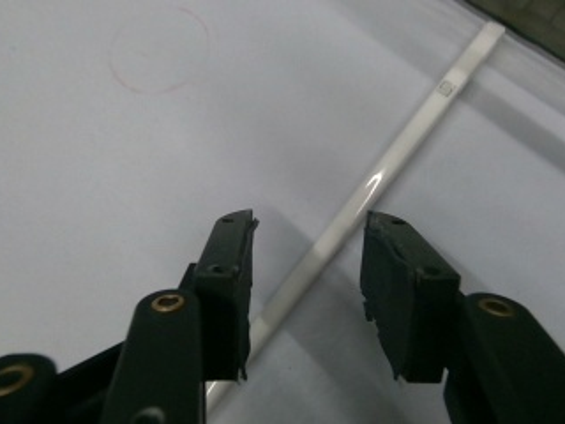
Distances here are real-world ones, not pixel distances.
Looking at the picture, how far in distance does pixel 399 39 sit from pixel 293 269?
0.09m

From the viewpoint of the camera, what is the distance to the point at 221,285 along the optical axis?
69mm

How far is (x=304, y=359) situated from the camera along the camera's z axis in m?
0.11

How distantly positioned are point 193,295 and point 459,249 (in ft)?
0.28

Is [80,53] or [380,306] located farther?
[80,53]

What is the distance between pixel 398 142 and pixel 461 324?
7.5 centimetres

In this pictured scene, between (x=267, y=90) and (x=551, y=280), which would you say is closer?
(x=551, y=280)

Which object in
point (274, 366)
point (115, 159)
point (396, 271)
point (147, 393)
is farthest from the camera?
point (115, 159)

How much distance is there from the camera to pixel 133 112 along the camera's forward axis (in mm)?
137

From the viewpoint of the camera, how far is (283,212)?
4.87 inches

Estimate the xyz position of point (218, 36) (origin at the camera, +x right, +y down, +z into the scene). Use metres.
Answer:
(-0.024, -0.066, 0.144)

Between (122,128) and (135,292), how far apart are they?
59 millimetres

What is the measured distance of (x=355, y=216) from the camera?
12.2 centimetres

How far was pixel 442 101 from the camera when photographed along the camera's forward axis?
0.13m

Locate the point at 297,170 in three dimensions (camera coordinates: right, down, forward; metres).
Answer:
(0.005, -0.014, 0.127)

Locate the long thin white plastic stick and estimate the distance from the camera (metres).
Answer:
(373, 188), 0.124 metres

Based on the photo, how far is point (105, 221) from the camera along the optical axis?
0.415 feet

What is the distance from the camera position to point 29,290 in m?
0.12
